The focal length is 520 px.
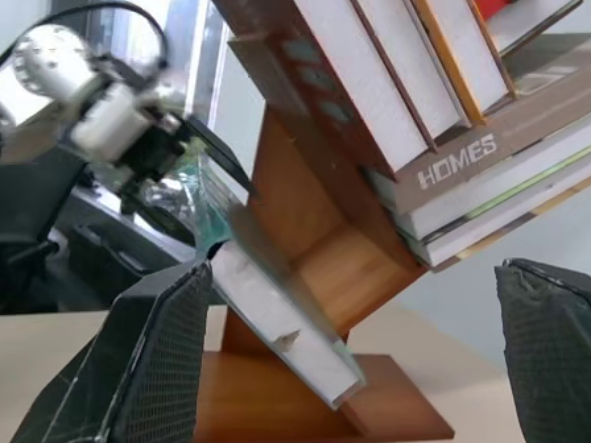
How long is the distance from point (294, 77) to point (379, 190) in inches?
4.05

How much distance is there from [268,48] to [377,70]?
0.312ft

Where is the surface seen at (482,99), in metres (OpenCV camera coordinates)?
(0.123, -0.080, 0.339)

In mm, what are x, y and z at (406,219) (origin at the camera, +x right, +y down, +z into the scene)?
(80, -1, 373)

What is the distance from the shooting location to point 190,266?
0.097 m

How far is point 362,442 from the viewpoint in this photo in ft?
1.518

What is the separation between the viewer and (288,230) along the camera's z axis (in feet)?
1.832

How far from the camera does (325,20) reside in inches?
11.81

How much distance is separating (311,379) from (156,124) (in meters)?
0.228

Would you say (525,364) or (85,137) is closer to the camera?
(525,364)

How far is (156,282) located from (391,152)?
0.267m

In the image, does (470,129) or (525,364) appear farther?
(470,129)

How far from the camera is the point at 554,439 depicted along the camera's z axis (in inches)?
3.01

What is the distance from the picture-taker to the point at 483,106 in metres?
0.342

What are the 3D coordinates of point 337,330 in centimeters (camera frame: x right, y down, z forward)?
(3.6, 9.5, 45.4)

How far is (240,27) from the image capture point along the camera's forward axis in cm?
38.8

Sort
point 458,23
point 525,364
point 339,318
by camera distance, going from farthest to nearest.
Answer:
point 339,318
point 458,23
point 525,364

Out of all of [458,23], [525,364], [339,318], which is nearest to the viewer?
[525,364]

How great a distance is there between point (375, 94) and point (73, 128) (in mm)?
219

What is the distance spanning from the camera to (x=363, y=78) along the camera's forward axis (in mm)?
314

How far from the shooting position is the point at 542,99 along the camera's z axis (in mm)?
357

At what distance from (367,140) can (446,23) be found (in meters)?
0.085
